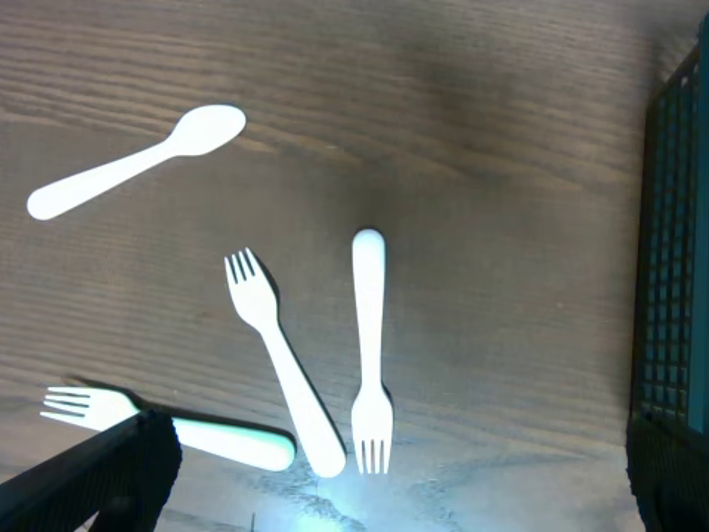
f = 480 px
[request] What's the z-distance of the surface at (609, 53) from the camera? No need to be exact. Tell me briefly.
[reply] About 344 millimeters.
[request] So how far away from us is the surface at (562, 269) in this picture? No need to be exact. Tell me briefly.
[reply] 322 millimeters or so.
[request] How far back from the lens is the surface at (67, 30)? No need to be exact. Tell me briefly.
[reply] 372 millimeters.
[request] What depth would a depth sensor at the camera report for the surface at (337, 330)? No need to be exact. Tell me briefly.
[reply] It's 325 millimeters away.
[request] Measure how far the surface at (67, 30) and the surface at (562, 269) are from each other. No need to be exact. Tell me briefly.
[reply] It's about 401 millimeters.
[request] distance from camera to the surface at (470, 382)? No need to be exact. Tell me briefly.
[reply] I'd estimate 314 millimeters.
[request] Compute the norm of the vector from the surface at (470, 382) to the surface at (337, 330). No need to be exact. Tell me briefly.
[reply] Somewhere around 95 millimeters.
